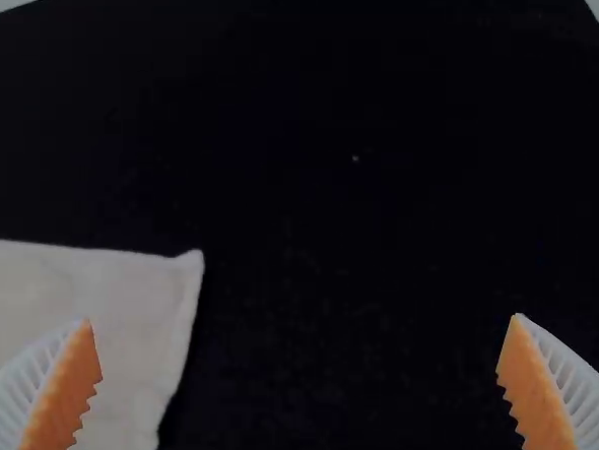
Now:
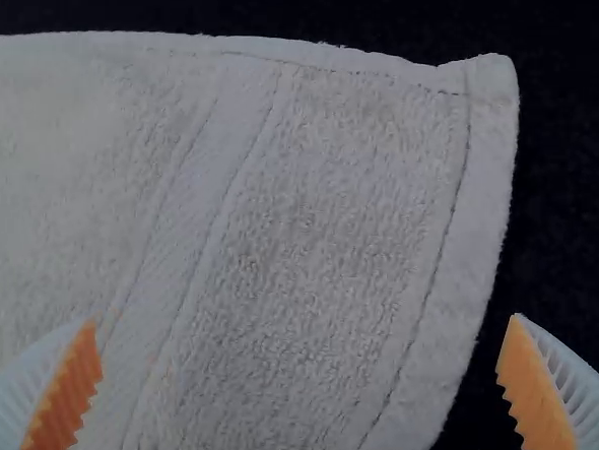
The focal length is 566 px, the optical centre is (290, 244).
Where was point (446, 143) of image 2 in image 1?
[174, 288]
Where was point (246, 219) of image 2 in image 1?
[102, 325]
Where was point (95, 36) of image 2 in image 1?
[28, 245]
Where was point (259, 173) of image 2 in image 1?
[106, 307]
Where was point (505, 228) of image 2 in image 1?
[195, 316]
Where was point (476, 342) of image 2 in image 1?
[186, 358]
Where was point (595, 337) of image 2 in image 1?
[236, 352]
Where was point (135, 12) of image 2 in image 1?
[47, 233]
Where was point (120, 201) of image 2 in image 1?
[50, 322]
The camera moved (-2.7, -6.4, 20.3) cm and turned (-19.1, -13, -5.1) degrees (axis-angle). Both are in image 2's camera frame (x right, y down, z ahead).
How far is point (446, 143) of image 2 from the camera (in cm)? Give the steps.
Same point in image 1: (174, 288)
Lens distortion: too large to triangulate
Depth ≈ 12.6 cm
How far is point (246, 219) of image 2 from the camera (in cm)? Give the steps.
Same point in image 1: (102, 325)
Lens distortion: too large to triangulate
Depth ≈ 14.0 cm
